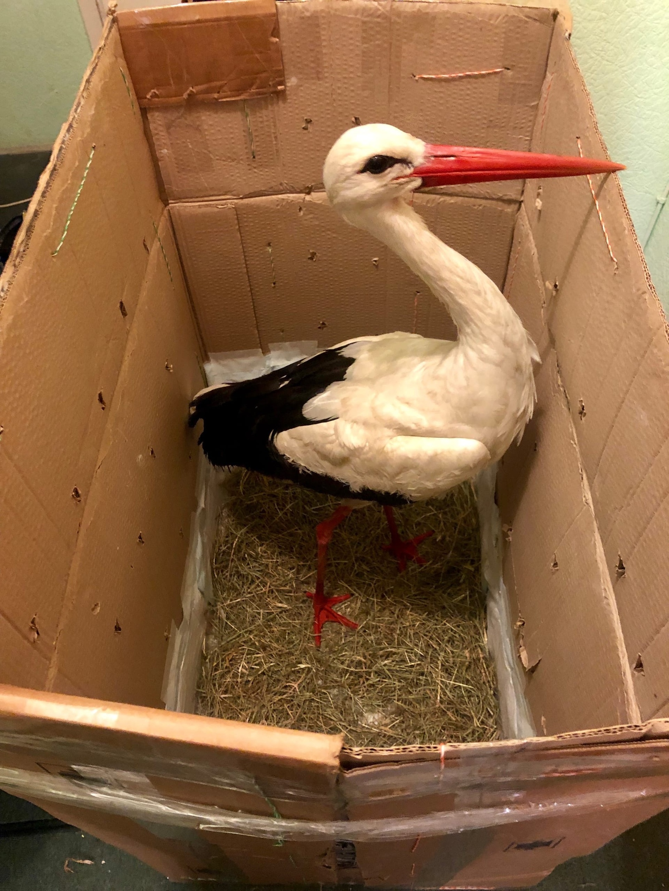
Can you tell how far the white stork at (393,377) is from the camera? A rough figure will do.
108 centimetres, roughly.

